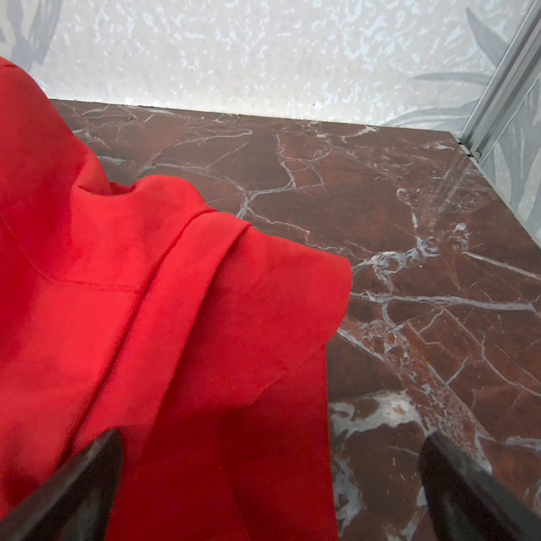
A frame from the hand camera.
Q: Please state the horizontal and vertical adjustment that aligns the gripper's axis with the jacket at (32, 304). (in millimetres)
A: 80 mm to the left, 31 mm up
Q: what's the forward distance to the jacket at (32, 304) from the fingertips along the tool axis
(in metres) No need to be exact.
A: approximately 0.03 m
